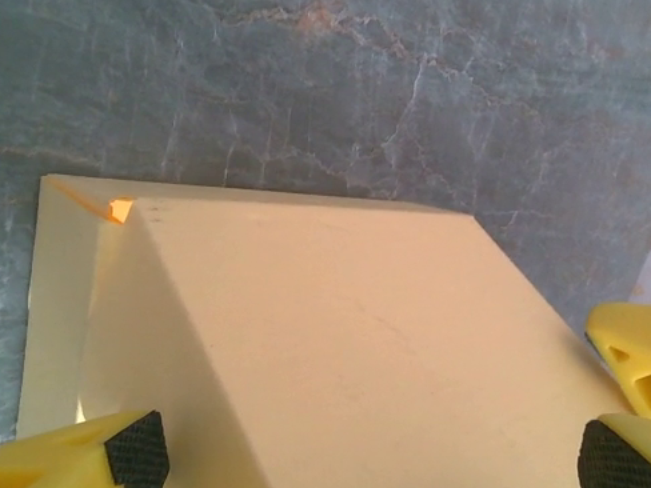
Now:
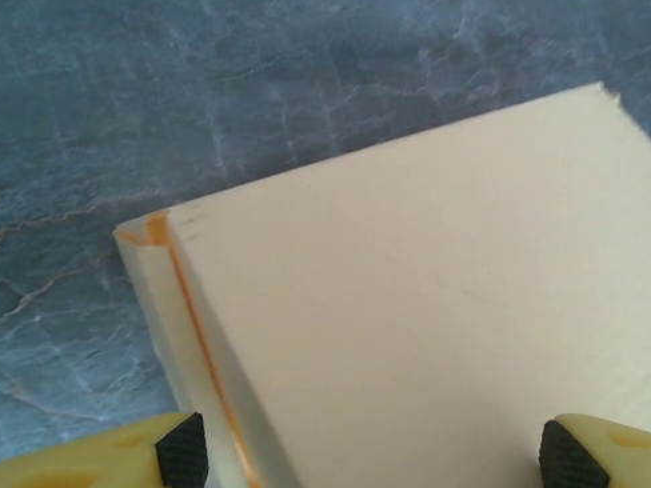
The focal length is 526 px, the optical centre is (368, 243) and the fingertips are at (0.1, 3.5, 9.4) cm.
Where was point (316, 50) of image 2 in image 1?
[281, 108]
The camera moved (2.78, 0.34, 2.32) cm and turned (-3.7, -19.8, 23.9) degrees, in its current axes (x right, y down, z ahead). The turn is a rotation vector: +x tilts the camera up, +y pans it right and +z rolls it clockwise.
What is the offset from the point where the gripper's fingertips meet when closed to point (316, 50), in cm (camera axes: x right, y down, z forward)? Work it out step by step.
In image 1: (281, 108)
Lens distortion: small
Corrected for the turn = (281, 108) rotated by (3.7, 19.8, -23.9) degrees = (404, 84)
Parallax in x = 404 - 316 = 88 px
Pixels from centre = 404 - 368 = 36 px
Depth = (focal length * move right - pixels from centre * move ahead) / parallax = (526 * 2.78 - 36 * 2.32) / 88 = (1462.28 - 83.52) / 88 = 1378.76 / 88 = 15.7 cm
Right of the camera = (x - centre x) * depth / focal length = (316 - 368) * 15.7 / 526 = -1.6 cm
Down from the camera = (y - centre y) * depth / focal length = (50 - 243) * 15.7 / 526 = -5.8 cm
From the fingertips = (right, down, depth) - fingertips = (-1.6, -5.8, 15.7) - (0.1, 3.5, 9.4) = (-1.7, -9.3, 6.3) cm
Is that point where the fingertips would close? no
